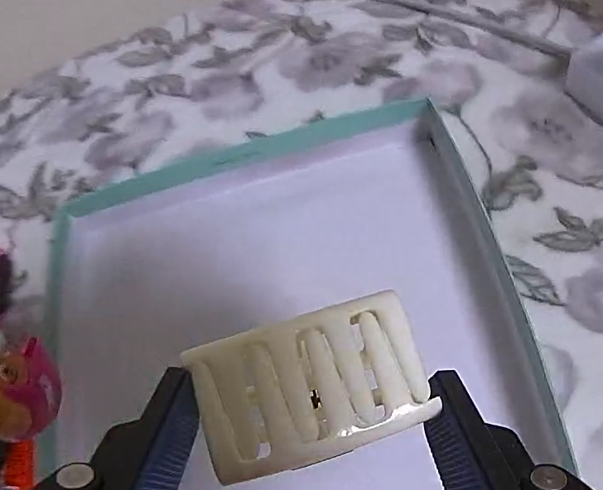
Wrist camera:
the tray at x=495, y=258 camera range - 222 millimeters
range offset pixel x=65, y=127 behind the cuff at x=310, y=386 - 283 millimeters
farther from camera (pixel x=190, y=105 vs pixel x=141, y=347) - pixel x=190, y=105
closest to lens, pixel x=316, y=52 or pixel x=200, y=312 - pixel x=200, y=312
pixel x=458, y=183 range from camera - 258 millimeters
pixel x=458, y=183 / pixel x=158, y=367 distance - 184 millimeters
depth reading for pixel x=158, y=367 - 253 millimeters
